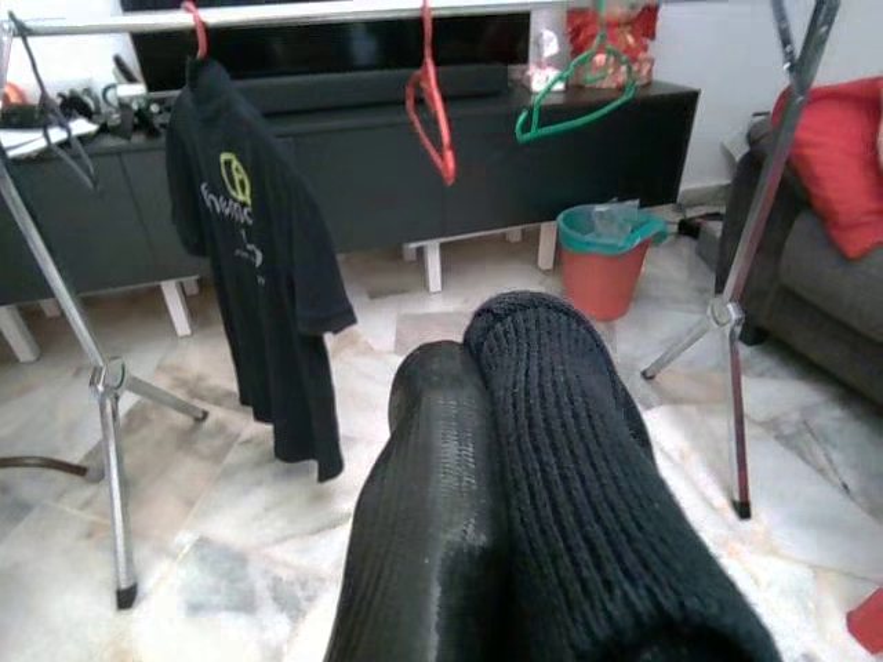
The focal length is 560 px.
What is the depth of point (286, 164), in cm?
65.3
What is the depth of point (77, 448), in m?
1.204
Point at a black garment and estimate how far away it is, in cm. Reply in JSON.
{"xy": [243, 210], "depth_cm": 72.8}
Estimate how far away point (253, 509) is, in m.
1.063
